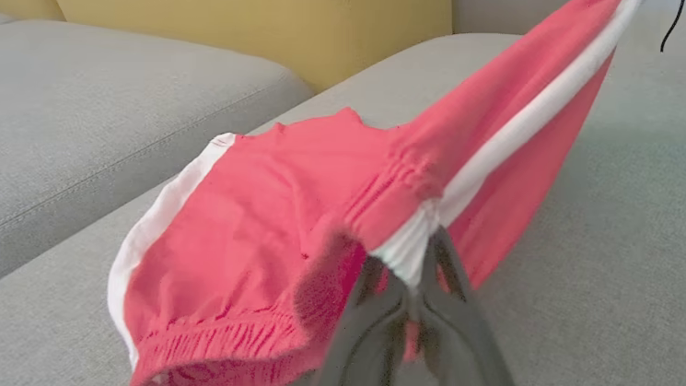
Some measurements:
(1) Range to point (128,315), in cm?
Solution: 23.4 cm.
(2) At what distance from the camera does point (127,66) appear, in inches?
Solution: 29.3 in.
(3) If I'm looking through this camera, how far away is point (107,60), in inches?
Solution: 31.2 in.
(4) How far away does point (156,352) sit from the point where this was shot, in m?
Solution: 0.202 m.
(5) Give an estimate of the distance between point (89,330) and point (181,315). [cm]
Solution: 8.0 cm.
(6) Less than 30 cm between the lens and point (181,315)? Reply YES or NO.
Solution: YES.
